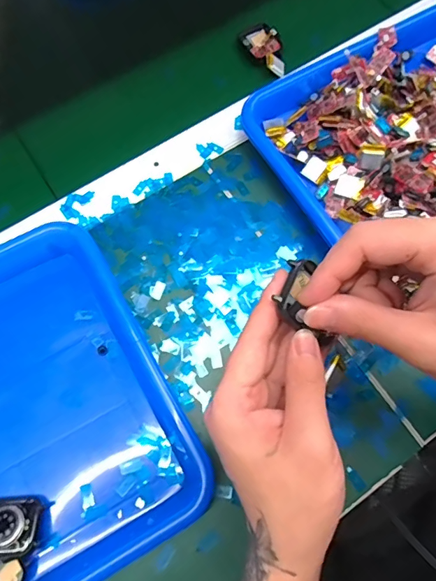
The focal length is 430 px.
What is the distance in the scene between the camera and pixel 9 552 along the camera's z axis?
28.2 cm

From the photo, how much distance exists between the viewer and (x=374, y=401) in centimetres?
33.3

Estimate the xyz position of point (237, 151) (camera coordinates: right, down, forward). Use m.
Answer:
(0.018, -0.130, 0.405)

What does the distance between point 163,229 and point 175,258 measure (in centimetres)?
2.9

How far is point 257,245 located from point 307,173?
0.262 ft

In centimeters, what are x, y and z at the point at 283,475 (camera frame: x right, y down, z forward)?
(3.1, 8.8, 20.5)

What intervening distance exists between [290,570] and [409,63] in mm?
446

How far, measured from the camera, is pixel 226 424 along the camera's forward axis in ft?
0.70

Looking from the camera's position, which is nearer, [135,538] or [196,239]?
[135,538]

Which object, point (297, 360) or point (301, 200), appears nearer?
point (297, 360)

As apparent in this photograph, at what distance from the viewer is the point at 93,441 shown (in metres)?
0.32

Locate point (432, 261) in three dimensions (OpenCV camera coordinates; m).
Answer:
(0.095, -0.013, 0.191)

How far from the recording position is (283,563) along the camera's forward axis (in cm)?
21.0

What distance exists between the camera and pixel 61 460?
0.32 meters

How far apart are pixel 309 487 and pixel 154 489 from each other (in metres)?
0.15

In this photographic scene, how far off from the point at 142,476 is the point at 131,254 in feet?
0.58

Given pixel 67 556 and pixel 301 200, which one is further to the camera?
pixel 301 200

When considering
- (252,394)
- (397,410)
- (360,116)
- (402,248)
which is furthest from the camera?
(360,116)

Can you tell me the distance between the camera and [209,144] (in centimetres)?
40.8

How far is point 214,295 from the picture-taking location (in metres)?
0.36

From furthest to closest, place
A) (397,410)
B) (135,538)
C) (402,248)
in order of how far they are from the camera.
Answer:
1. (397,410)
2. (135,538)
3. (402,248)

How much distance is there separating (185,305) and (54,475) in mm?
160

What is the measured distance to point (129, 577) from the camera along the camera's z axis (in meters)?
0.30
